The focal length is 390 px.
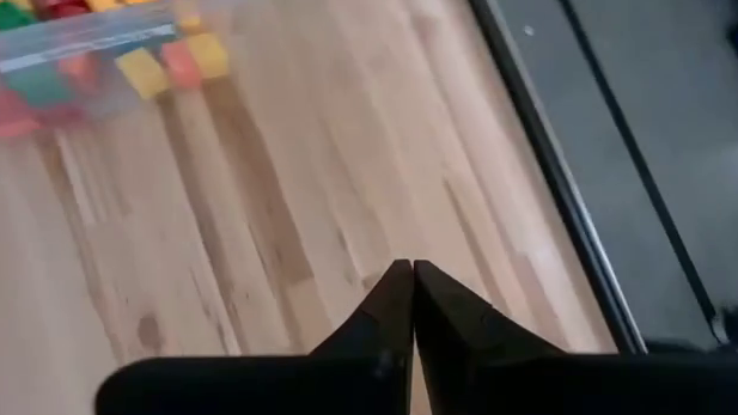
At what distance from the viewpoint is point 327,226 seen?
0.409 meters

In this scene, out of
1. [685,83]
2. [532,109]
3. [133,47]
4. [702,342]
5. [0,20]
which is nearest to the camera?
[133,47]

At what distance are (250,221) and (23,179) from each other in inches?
7.67

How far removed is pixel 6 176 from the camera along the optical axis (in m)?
0.343

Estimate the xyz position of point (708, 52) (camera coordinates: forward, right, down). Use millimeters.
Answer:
(2032, 1832, -839)

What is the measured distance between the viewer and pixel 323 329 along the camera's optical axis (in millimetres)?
386

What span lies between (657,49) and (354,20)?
85.18 inches

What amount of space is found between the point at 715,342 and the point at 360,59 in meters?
2.068

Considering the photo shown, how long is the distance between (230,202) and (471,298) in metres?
0.348

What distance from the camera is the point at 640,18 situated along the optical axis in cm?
194.3

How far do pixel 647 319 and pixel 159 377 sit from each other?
6.486 feet

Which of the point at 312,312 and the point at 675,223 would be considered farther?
the point at 675,223

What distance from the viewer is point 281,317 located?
14.90 inches

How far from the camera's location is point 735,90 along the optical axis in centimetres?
202.4

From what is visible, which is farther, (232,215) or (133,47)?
(232,215)

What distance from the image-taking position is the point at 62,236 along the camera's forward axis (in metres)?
0.345

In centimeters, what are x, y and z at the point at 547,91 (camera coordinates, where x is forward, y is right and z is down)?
(167.5, 78.0, -50.8)

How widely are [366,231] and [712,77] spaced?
2.516 m

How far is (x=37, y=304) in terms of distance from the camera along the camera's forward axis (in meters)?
0.330

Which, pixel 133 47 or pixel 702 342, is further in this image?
pixel 702 342

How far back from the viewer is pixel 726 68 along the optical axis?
2040mm

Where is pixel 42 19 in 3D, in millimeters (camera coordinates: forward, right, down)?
(367, -303, -174)

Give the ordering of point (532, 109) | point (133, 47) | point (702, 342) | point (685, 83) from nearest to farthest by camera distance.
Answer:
point (133, 47) → point (532, 109) → point (702, 342) → point (685, 83)
